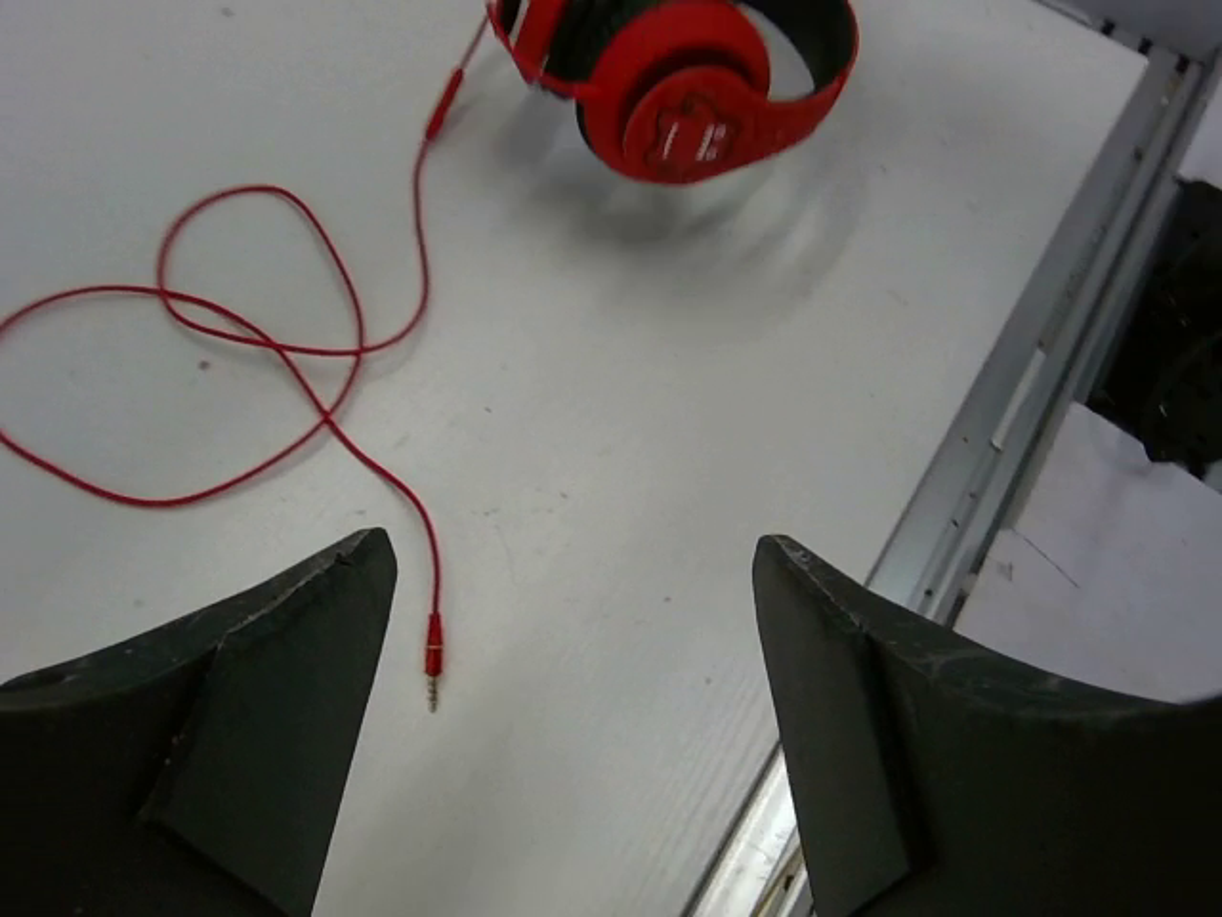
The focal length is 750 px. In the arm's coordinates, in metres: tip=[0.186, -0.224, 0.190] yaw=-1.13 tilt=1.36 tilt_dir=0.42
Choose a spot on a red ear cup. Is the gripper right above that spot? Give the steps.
Red ear cup: at (680, 71)
Spot straight below the gripper: (536, 701)
Error right in the picture ≈ 0.045 m
Error up in the picture ≈ 0.234 m
Picture right, in the arm's axes = (cos(yaw), sin(yaw)) = (cos(-1.13), sin(-1.13)) = (0.427, -0.904)
Picture up, in the arm's axes = (-sin(yaw), cos(yaw)) = (0.904, 0.427)
Move = error right × picture right + error up × picture up = 0.045 × (0.427, -0.904) + 0.234 × (0.904, 0.427) = (0.231, 0.059) m
Target = tip + move = (0.186, -0.224) + (0.231, 0.059) = (0.417, -0.165) m
Distance to move = √(0.231² + 0.059²) = 0.238 m
Lined up (within 0.02 m)? 0.238 ≥ 0.02, so no
